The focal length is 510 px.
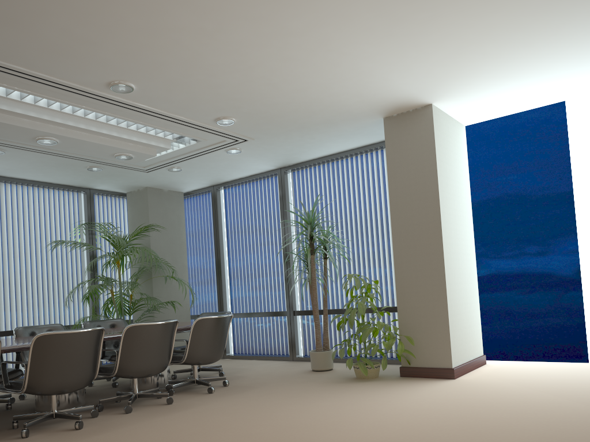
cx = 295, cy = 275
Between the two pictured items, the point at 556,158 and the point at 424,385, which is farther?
the point at 556,158

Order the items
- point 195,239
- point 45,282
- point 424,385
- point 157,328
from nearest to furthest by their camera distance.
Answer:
1. point 157,328
2. point 424,385
3. point 45,282
4. point 195,239

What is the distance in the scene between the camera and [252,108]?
5425mm

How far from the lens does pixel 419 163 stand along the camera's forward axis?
572 centimetres

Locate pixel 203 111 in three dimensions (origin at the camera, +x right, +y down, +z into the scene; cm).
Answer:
(-98, -174, 543)

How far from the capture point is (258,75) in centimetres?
463

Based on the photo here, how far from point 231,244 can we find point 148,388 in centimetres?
346

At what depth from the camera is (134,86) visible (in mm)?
4692

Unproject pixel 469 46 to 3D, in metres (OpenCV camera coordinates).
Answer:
(1.49, -1.95, 4.33)

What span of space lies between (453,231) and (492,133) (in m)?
27.6

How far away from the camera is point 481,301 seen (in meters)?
30.2

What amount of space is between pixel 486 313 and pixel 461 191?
25.9 m

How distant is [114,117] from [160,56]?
1582 millimetres

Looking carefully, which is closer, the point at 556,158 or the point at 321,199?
the point at 321,199

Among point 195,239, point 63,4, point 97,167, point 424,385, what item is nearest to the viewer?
point 63,4

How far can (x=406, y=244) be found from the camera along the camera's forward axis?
229 inches

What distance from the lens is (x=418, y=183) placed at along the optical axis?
5.74m

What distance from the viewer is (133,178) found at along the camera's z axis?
8050 millimetres

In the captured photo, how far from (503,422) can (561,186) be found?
29.5 meters

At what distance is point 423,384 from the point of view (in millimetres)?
5347

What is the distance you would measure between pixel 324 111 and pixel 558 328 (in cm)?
2797

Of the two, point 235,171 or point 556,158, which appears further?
point 556,158

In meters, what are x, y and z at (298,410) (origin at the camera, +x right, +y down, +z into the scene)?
(0.03, 1.20, 4.50)
